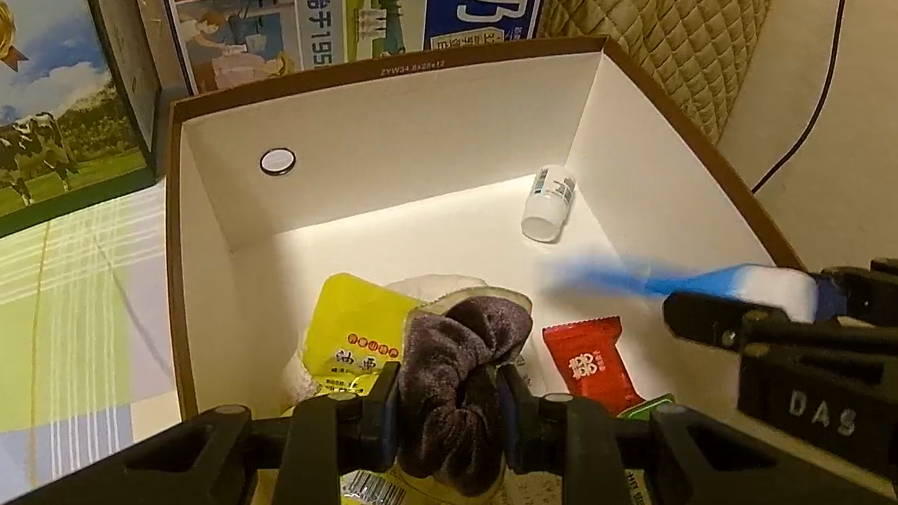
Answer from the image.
Say which is more distant from the camera: the yellow packet seen at x=351, y=322 or the red sweet wrapper seen at x=587, y=364.
The red sweet wrapper is further.
Depth-wise, which is further back, the open box seen at x=398, y=138 or the purple velvet scrunchie seen at x=460, y=356?
The open box lies farther out.
Would you say the small white bottle seen at x=548, y=203 is wider than 1.5 cm?
yes
Can you estimate how far the open box seen at x=398, y=138 is from the red sweet wrapper seen at x=587, y=364?
Best guess: 16.3 cm.
Kindly provide the distance between the yellow packet seen at x=351, y=322 and the small white bottle seen at x=548, y=203.
The distance is about 16.9 cm.
Q: distance between the bench seen at x=54, y=330 and the purple velvet scrunchie seen at x=460, y=356?
28.8 cm
